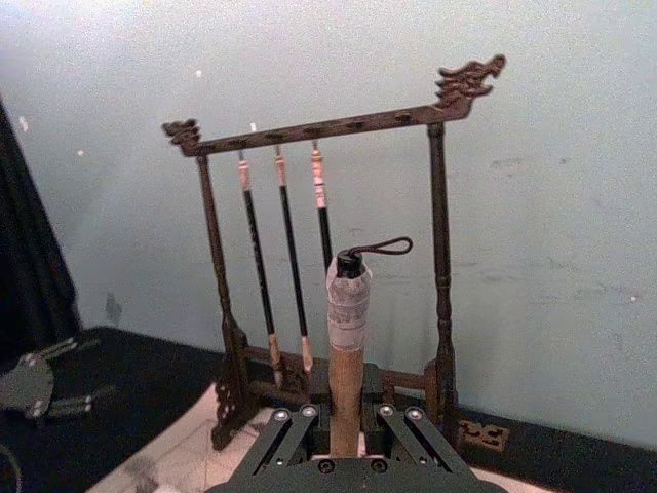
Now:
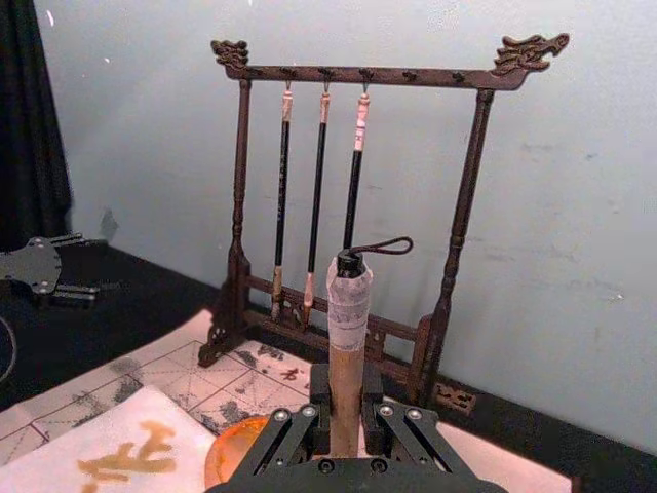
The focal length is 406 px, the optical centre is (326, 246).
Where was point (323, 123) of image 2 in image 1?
[283, 186]
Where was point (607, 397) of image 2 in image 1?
[648, 407]
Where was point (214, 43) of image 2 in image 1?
[165, 126]
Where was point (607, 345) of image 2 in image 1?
[633, 351]
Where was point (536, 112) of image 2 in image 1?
[498, 126]
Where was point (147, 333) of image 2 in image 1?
[159, 421]
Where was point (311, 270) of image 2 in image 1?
[304, 333]
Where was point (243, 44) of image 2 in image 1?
[192, 122]
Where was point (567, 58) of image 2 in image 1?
[515, 67]
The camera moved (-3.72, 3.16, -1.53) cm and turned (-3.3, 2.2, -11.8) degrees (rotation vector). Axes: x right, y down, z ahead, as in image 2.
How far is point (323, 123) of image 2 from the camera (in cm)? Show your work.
In image 1: (283, 186)
Lens distortion: small
With the camera's turn undone = (283, 186) rotated by (3.3, -2.2, 11.8) degrees = (283, 152)
Parallax in x = 283 - 323 = -40 px
Pixels from centre = 283 - 326 = -43 px
Depth = (focal length * move right - pixels from centre * move ahead) / parallax = (406 * (-3.72) - (-43) * (-1.53)) / (-40) = (-1510.32 - 65.79) / (-40) = -1576.11 / (-40) = 39.4 cm
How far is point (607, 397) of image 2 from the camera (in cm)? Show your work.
In image 1: (648, 407)
Lens distortion: small
With the camera's turn undone = (648, 407) rotated by (3.3, -2.2, 11.8) degrees = (581, 434)
Parallax in y = 434 - 397 = 37 px
Pixels from centre = 434 - 246 = 188 px
Depth = (focal length * move down - pixels from centre * move ahead) / parallax = (406 * 3.16 - 188 * (-1.53)) / 37 = (1282.96 - (-287.64)) / 37 = 1570.6 / 37 = 42.4 cm
